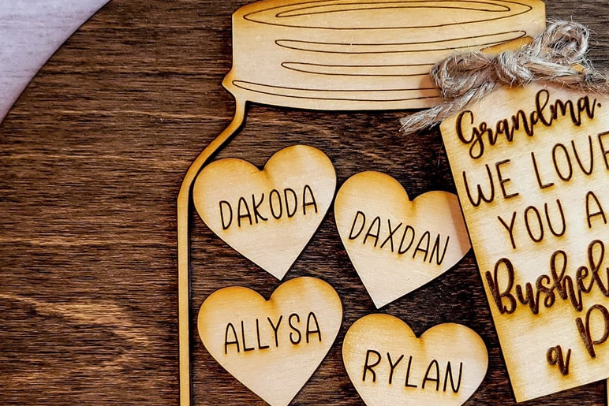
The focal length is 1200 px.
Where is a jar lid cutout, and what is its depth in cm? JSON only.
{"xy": [368, 42], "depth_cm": 38.0}
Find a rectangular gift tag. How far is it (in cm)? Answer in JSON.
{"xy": [559, 239], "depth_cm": 37.5}
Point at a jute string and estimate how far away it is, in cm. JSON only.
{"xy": [520, 71], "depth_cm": 37.2}
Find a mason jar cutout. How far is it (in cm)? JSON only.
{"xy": [343, 119], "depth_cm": 38.4}
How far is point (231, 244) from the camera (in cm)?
38.2
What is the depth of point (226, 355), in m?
0.38
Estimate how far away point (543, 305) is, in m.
0.38
